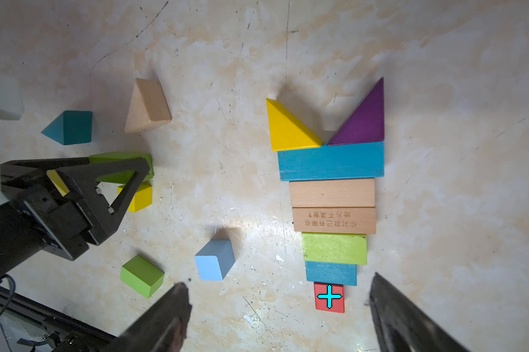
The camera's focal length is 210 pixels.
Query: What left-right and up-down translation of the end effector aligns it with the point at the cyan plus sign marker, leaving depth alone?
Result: 5.0cm to the right / 11.2cm down
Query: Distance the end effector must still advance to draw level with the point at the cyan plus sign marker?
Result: 7.6cm
